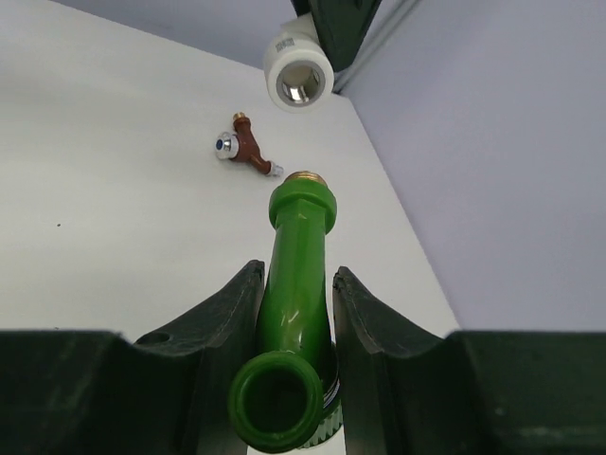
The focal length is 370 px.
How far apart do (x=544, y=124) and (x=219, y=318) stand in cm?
63.7

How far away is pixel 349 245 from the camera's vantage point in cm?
59.6

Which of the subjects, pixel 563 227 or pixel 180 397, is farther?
pixel 563 227

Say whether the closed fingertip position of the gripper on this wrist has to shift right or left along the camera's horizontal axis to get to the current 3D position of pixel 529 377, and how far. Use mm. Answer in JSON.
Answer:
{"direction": "right", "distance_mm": 22}

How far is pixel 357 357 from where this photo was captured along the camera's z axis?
56 millimetres

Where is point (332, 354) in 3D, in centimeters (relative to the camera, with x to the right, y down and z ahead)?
(0.8, 3.6, 10.5)

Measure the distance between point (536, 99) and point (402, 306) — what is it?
0.385m

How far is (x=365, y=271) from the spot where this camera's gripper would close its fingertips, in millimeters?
450

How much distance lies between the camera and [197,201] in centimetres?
46.6

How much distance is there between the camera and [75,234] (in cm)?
36.1

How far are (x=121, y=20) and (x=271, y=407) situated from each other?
2.329 feet

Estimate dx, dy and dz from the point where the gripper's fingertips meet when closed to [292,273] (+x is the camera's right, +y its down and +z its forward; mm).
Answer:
(-1, -4, -34)

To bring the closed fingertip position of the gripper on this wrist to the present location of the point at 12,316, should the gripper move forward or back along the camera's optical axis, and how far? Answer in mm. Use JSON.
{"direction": "forward", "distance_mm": 152}

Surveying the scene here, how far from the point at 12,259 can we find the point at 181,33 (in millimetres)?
509

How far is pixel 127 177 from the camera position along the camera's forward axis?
425 millimetres

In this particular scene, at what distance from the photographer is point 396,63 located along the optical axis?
0.772 metres

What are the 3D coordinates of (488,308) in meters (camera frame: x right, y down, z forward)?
(0.313, 0.138, 0.627)

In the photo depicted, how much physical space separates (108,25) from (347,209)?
1.499 ft

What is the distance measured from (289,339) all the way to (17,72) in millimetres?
490

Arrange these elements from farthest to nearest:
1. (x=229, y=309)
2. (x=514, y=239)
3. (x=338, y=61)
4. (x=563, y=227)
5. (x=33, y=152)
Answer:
(x=514, y=239) → (x=563, y=227) → (x=33, y=152) → (x=338, y=61) → (x=229, y=309)

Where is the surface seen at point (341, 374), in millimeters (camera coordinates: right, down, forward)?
(8, 33, 81)

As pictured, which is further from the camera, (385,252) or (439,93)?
(439,93)

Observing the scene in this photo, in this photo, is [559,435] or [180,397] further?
[180,397]

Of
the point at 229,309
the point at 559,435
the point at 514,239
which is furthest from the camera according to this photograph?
the point at 514,239

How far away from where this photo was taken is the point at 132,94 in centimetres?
49.2

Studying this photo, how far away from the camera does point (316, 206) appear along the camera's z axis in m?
0.141

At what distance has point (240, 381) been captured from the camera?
8.1 cm
